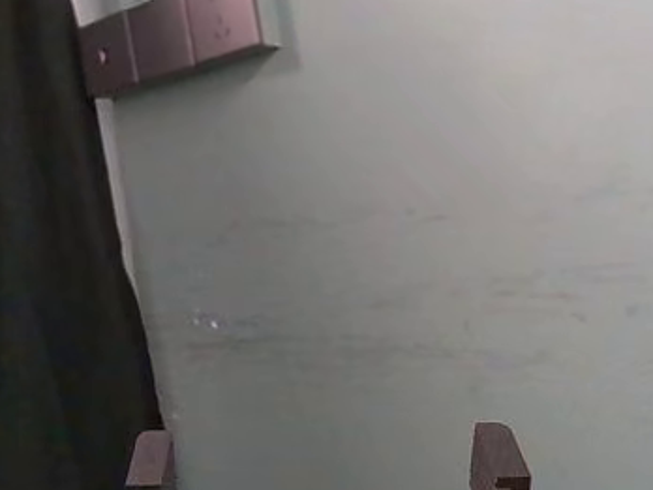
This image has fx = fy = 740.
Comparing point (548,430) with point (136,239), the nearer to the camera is point (548,430).
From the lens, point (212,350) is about 88.7 cm away.
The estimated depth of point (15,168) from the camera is 83.0 cm.
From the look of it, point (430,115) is 70.8 cm from the camera.
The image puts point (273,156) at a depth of 80.1 cm.
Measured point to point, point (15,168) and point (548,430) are 63.0 cm apart.
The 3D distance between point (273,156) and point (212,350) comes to 24.9 cm.
